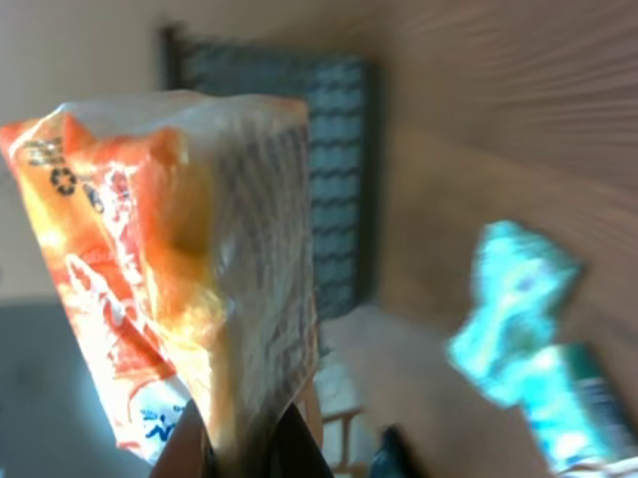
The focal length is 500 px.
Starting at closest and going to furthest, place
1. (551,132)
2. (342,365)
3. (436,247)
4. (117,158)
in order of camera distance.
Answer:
(117,158) < (551,132) < (436,247) < (342,365)

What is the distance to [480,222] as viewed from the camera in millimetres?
457

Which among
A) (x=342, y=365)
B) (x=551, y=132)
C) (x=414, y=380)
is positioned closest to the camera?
(x=551, y=132)

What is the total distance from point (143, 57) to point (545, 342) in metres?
0.771

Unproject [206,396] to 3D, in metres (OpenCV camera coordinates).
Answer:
(-0.016, 0.022, 0.068)

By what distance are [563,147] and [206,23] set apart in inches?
27.54

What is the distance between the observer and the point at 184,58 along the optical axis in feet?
1.732

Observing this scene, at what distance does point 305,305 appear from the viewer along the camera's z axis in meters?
0.089

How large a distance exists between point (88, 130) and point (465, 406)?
1.590ft

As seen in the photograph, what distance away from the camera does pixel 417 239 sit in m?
0.574

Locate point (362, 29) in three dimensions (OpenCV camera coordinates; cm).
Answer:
(5.9, -29.1, 70.5)

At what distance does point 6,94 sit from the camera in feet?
2.578

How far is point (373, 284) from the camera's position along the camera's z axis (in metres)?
0.698

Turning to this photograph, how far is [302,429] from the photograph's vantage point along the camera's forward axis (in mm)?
78

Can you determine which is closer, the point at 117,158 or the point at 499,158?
the point at 117,158

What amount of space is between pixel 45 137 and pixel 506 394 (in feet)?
1.247

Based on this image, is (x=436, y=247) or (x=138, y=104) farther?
(x=436, y=247)

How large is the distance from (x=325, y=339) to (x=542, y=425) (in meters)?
0.606

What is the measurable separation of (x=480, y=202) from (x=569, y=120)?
115 millimetres

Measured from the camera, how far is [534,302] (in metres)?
0.357

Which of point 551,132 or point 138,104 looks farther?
point 551,132

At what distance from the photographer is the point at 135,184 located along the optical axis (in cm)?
6.1

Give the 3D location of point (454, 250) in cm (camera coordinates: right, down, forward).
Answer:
(12.9, 1.1, 50.0)
